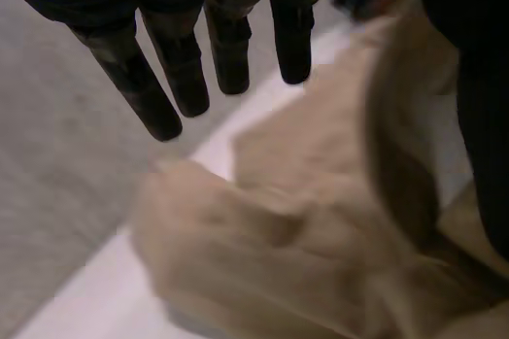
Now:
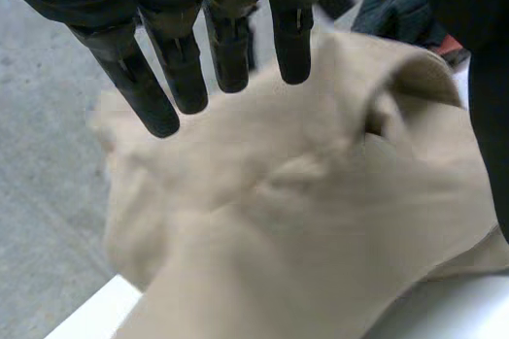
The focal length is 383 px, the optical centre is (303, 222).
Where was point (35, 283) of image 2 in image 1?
[5, 256]
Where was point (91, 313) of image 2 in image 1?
[89, 282]
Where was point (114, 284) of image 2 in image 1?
[107, 251]
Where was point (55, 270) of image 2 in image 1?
[30, 239]
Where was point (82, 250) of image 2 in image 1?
[60, 213]
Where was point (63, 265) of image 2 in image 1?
[39, 233]
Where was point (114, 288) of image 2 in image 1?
[109, 254]
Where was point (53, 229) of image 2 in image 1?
[22, 188]
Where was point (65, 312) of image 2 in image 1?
[48, 291]
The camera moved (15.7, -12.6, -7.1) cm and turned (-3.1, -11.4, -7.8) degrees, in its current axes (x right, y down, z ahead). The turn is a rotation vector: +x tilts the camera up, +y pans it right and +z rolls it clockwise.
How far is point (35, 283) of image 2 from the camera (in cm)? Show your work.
Match in image 1: (5, 256)
Lens distortion: small
Corrected for the turn = (5, 256) rotated by (3.1, 11.4, 7.8) degrees = (112, 201)
Shift in y = 201 − 283 = -82 px
Pixels from centre = 201 − 222 = -21 px
Depth = (focal length × move down − pixels from centre × move ahead) ÷ shift = (383 × (-12.6) − (-21) × (-7.1)) ÷ (-82) = (-4825.8 − 149.1) ÷ (-82) = -4974.9 ÷ (-82) = 60.7 cm
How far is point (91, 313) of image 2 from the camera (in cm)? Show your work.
Match in image 1: (89, 282)
Lens distortion: small
Corrected for the turn = (89, 282) rotated by (3.1, 11.4, 7.8) degrees = (177, 235)
Shift in x = 177 − 91 = 86 px
Pixels from centre = 177 − 303 = -126 px
Depth = (focal length × move right − pixels from centre × move ahead) ÷ shift = (383 × 15.7 − (-126) × (-7.1)) ÷ 86 = (6013.1 − 894.6) ÷ 86 = 5118.5 ÷ 86 = 59.5 cm
